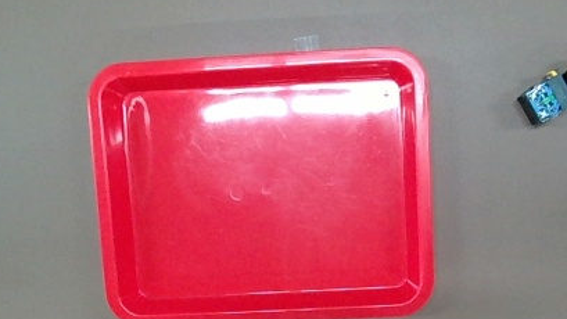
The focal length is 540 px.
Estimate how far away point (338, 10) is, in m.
0.535
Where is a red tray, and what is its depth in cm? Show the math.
Location: (261, 172)
Opposite edges: (97, 196), (430, 180)
Size in pixels = sqrt((430 - 97)^2 + (196 - 180)^2) = 333 px
Actual size ≈ 33.2 cm
Depth = focal length * actual size / size in pixels = 540 * 33.2 / 333 = 53.8 cm
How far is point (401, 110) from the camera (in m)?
0.541
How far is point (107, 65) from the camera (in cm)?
54.6
